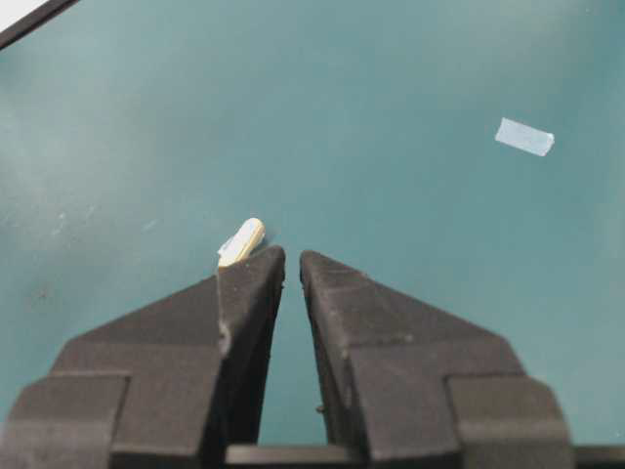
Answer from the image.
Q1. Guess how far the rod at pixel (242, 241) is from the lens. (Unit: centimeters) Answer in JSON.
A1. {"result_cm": 23.4}

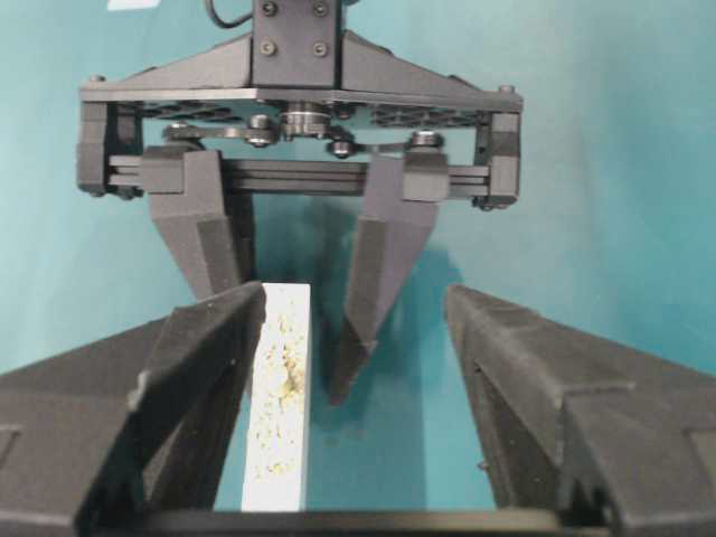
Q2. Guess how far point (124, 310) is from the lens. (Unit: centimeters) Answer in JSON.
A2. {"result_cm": 29.2}

